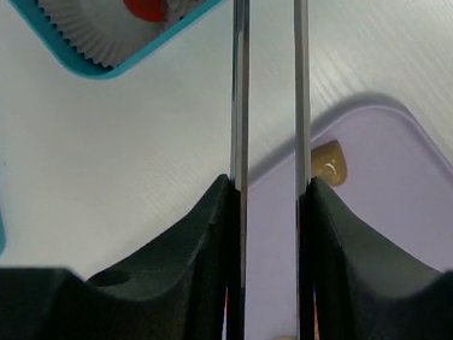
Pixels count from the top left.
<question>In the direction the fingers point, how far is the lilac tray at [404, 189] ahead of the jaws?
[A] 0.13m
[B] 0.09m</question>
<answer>B</answer>
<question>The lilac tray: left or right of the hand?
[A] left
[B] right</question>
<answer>B</answer>
